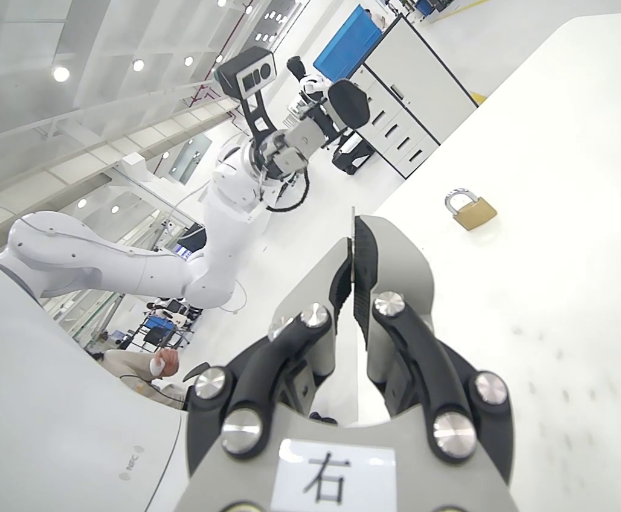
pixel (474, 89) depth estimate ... 219 cm
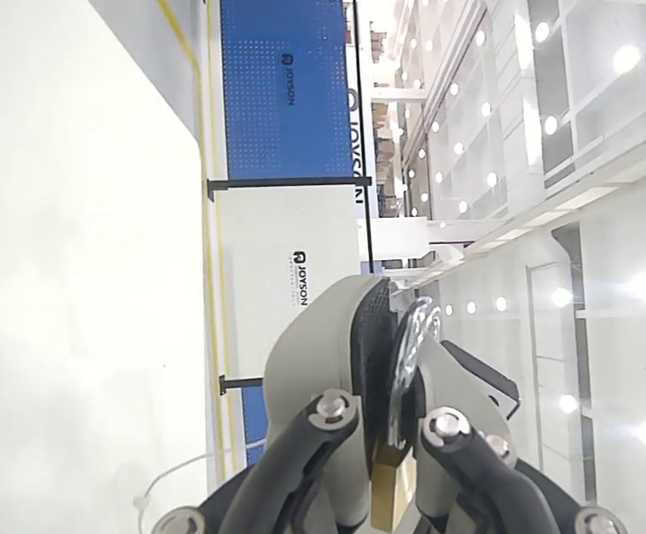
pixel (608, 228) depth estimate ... 587 cm
